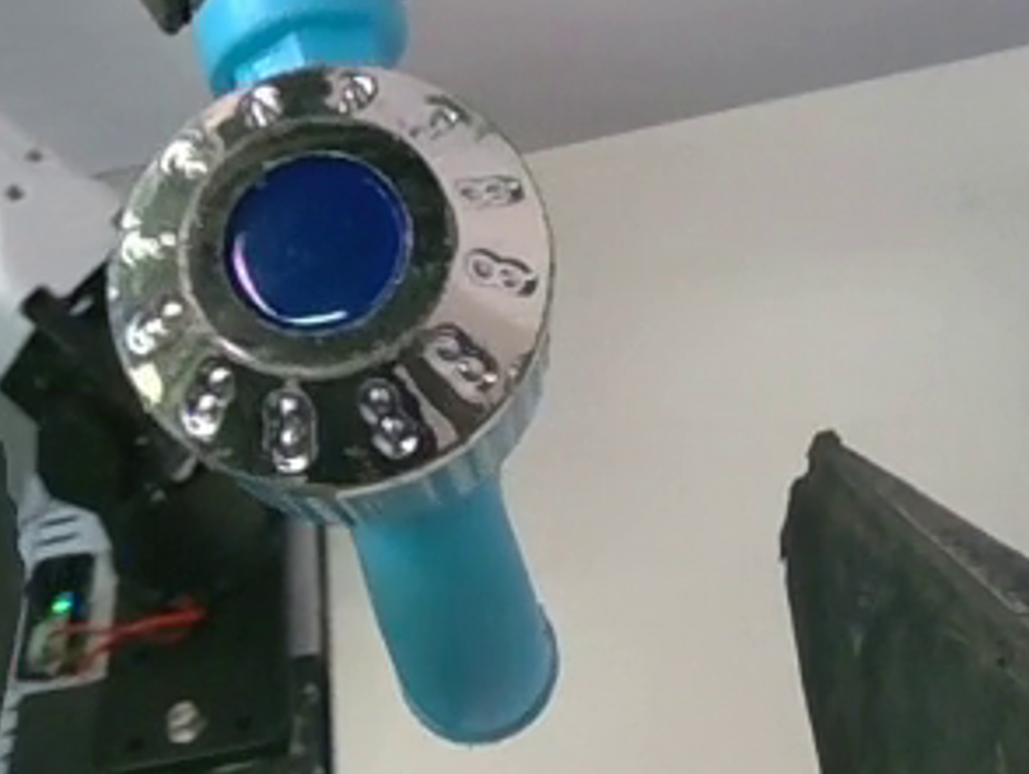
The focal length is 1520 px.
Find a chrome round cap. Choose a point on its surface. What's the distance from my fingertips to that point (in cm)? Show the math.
Where the fingertips would meet: at (405, 477), depth ≈ 14.9 cm
Chrome round cap: at (330, 267), depth ≈ 12.4 cm
Forward = object depth - fingertip depth = 12.4 - 14.9 = -2.5 cm
Right of the fingertips ≈ -0.6 cm
Down from the fingertips ≈ -2.0 cm
Distance = √(forward² + right² + down²) = √((-2.5)² + (-0.6)² + (-2.0)²) = 3.3 cm
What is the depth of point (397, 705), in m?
0.536
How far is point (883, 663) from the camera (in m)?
0.117
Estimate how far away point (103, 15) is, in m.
0.804
